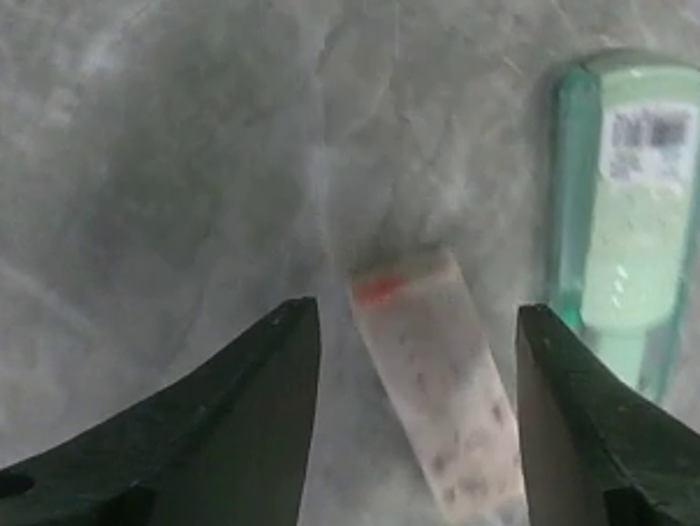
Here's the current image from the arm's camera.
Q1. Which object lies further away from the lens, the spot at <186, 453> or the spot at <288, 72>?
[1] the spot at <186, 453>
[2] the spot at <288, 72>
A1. 2

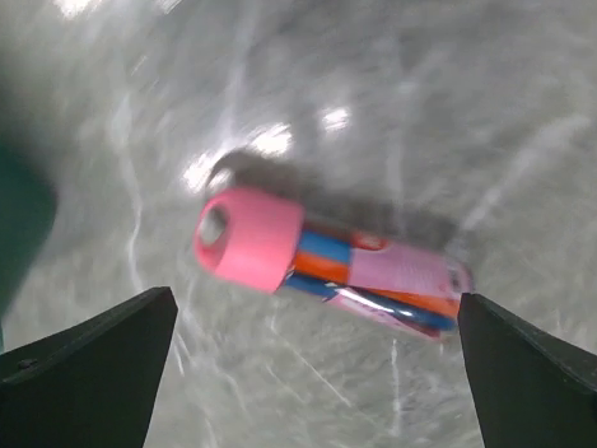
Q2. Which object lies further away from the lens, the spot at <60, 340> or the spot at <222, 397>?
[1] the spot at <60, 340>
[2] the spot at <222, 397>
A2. 2

